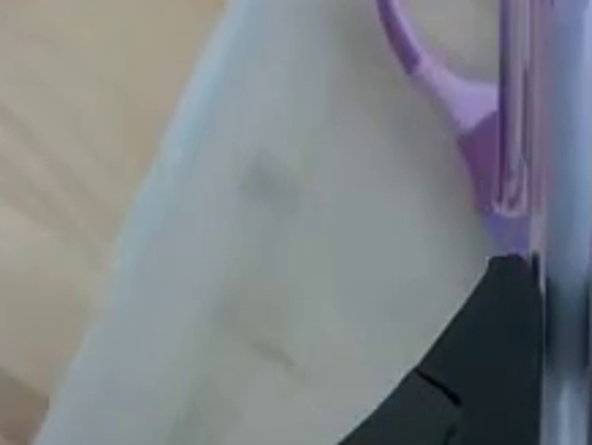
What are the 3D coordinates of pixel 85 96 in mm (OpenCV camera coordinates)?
(-46, -29, 216)

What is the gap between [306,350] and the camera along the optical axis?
0.193m

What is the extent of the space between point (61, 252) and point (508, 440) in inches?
6.30

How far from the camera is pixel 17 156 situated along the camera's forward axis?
217mm

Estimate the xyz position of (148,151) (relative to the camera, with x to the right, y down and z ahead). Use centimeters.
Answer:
(-3.1, -1.6, 21.0)

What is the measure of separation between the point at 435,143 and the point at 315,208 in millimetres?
30

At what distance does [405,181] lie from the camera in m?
0.195

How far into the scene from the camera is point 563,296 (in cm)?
9.9

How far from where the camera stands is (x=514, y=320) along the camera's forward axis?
0.085 metres

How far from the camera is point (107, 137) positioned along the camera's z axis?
0.213 metres

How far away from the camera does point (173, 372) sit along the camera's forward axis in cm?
19.9

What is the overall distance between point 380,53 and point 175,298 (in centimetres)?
6.9

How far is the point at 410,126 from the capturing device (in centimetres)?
19.7

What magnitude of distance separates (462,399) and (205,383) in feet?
0.432

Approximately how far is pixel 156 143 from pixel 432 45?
2.57 inches

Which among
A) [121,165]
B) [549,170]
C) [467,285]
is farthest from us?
[121,165]

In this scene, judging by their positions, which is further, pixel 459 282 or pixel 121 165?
pixel 121 165

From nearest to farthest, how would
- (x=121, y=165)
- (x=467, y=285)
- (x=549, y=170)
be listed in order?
(x=549, y=170), (x=467, y=285), (x=121, y=165)

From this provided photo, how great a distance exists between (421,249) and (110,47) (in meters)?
0.087

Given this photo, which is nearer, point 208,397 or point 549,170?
point 549,170

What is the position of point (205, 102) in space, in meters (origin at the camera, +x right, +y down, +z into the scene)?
(-0.019, -0.027, 0.209)

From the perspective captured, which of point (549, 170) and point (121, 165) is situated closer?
point (549, 170)

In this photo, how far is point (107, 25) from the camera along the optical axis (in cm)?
21.8
